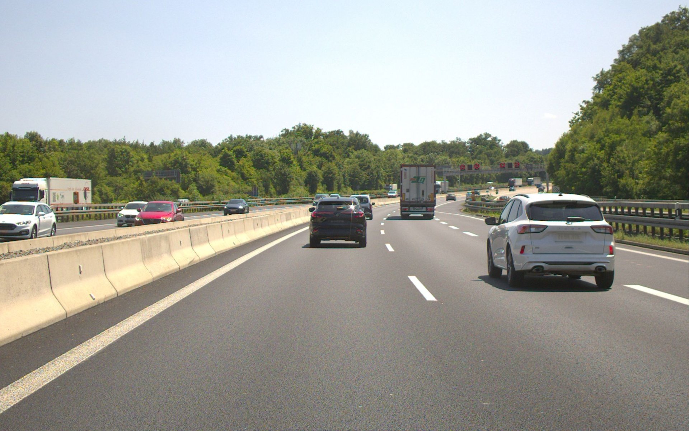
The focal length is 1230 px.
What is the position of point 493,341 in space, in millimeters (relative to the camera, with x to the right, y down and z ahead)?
(1628, 1388, 13209)

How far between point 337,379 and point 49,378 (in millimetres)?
2442

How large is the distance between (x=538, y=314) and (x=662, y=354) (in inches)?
165

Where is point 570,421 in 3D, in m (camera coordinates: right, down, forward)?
(1.60, 1.47, 8.62)

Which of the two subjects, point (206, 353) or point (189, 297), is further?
point (189, 297)

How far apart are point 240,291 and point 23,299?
6.36m

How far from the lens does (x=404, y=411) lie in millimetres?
8974

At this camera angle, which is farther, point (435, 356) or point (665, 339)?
point (665, 339)

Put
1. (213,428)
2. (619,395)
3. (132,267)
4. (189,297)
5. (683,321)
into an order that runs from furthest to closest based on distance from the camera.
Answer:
(132,267) > (189,297) > (683,321) > (619,395) > (213,428)

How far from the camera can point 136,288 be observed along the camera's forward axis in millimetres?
19541

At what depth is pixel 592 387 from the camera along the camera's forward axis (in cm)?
1012

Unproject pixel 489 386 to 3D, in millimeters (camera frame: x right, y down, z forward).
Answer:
(1196, 1416, 9989)

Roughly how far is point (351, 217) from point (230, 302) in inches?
769

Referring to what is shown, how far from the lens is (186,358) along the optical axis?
11.7 m

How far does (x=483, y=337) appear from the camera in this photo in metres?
13.6

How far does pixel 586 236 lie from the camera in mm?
19526

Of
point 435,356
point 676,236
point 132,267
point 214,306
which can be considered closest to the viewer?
point 435,356

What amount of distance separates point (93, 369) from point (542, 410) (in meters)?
4.08

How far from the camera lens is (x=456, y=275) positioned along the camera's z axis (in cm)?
2481

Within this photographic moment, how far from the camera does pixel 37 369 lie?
1091cm

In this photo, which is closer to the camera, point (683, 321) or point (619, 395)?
point (619, 395)

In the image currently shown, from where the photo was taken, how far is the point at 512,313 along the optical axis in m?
16.7

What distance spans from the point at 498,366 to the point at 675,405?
7.03 ft
